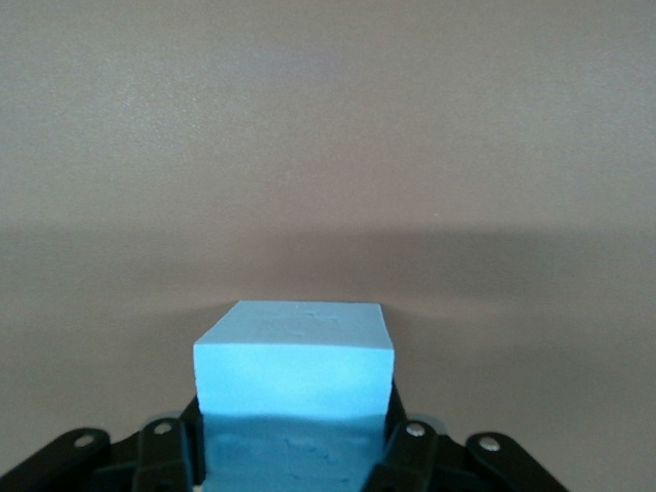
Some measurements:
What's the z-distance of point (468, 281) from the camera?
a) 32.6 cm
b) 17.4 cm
b)

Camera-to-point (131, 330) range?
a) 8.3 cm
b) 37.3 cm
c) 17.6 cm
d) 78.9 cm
c)

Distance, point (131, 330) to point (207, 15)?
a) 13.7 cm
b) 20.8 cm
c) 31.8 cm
a)

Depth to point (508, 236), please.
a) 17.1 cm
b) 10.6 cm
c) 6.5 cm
a)

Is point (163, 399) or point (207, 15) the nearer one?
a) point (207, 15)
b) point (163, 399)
a)

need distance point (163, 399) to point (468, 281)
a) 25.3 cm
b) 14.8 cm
b)

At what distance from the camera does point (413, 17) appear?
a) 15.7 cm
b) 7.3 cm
a)

